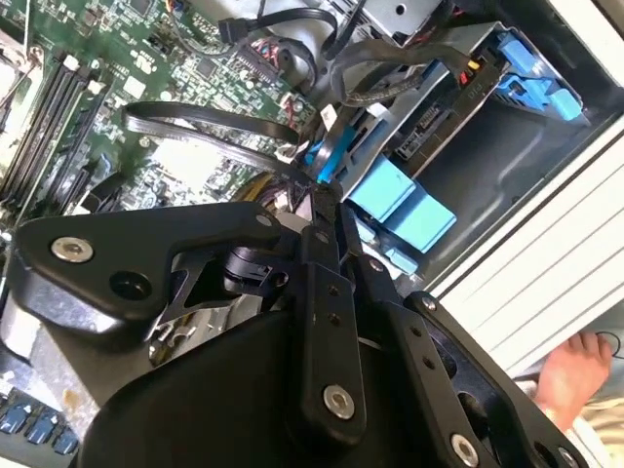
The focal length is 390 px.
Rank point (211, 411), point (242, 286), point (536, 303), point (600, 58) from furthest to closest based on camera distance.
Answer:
point (536, 303), point (600, 58), point (242, 286), point (211, 411)

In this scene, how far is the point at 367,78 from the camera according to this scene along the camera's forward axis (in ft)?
0.742

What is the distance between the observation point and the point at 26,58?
0.913 ft

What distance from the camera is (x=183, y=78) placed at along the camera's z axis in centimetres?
29.4

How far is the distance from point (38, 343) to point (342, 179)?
17.2 cm

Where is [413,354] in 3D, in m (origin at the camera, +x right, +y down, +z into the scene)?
(0.022, 0.026, 0.082)

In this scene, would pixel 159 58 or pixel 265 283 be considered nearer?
pixel 265 283

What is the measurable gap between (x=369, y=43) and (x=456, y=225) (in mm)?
128

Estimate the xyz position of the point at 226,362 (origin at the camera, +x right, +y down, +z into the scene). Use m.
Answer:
(-0.015, 0.023, 0.070)

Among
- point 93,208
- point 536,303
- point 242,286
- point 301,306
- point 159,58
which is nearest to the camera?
point 301,306

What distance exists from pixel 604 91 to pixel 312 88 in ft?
0.639

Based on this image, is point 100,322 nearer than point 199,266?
Yes

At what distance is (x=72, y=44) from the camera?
28.1cm

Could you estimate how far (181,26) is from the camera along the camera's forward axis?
0.280 m

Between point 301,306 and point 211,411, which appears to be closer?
point 211,411

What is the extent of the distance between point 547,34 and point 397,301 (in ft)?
0.463

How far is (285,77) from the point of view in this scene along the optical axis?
0.981 feet

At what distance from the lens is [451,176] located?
257 millimetres

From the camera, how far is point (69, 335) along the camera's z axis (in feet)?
0.211

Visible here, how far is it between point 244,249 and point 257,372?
3.8 centimetres

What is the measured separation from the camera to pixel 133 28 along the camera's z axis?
0.279 metres

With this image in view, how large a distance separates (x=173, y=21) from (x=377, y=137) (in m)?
0.174

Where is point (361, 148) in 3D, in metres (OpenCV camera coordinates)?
(0.029, -0.049, 0.225)
